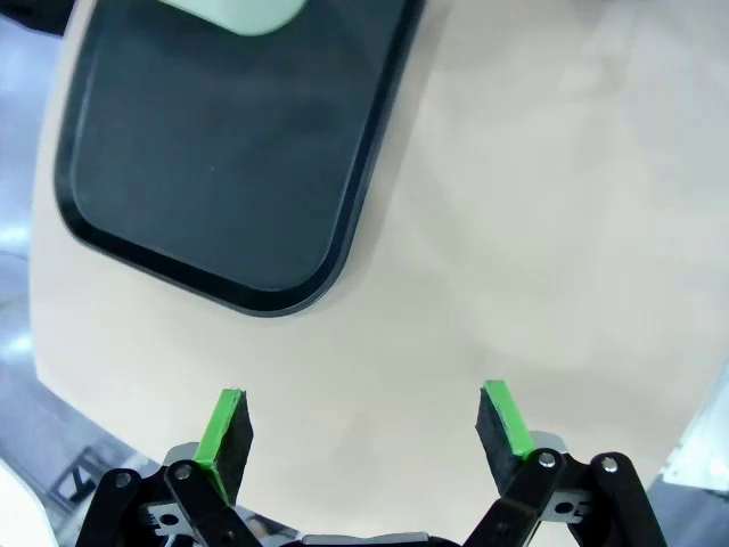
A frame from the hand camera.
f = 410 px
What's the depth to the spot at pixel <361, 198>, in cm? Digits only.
22.7
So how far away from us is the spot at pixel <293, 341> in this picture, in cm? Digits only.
27.4
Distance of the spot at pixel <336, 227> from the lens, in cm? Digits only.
24.6
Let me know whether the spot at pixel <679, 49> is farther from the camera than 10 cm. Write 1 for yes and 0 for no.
1
